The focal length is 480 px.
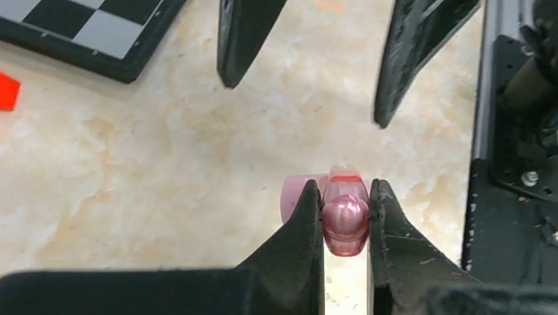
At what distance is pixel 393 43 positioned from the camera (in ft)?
0.480

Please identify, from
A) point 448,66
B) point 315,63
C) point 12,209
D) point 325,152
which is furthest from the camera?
point 448,66

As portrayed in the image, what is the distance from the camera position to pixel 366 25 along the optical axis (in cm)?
45.9

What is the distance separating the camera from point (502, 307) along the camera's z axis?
0.106 ft

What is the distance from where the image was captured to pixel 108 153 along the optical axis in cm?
33.8

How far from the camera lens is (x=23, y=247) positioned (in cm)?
29.8

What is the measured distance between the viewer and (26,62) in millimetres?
362

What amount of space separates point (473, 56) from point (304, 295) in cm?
46.6

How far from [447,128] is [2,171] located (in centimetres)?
33.5

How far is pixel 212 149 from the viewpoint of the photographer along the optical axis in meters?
0.355

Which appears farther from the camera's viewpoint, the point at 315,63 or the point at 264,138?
the point at 315,63

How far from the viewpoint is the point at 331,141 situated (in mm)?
380

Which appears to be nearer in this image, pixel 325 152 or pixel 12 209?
pixel 12 209

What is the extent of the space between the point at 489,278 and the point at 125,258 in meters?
0.251

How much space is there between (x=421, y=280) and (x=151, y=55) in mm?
326

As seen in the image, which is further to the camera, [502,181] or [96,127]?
[502,181]

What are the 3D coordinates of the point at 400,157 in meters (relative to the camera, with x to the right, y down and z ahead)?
(0.101, 0.000, 0.385)

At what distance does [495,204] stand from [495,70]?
155 mm

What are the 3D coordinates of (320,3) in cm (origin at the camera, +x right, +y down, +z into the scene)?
(4.1, -15.2, 46.1)

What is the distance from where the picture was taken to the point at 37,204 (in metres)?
0.312

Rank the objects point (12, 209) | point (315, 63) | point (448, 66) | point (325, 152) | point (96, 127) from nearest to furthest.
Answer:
point (12, 209) < point (96, 127) < point (325, 152) < point (315, 63) < point (448, 66)

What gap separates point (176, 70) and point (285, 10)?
4.98 inches

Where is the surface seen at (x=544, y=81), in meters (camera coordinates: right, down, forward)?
(0.227, -0.064, 0.375)
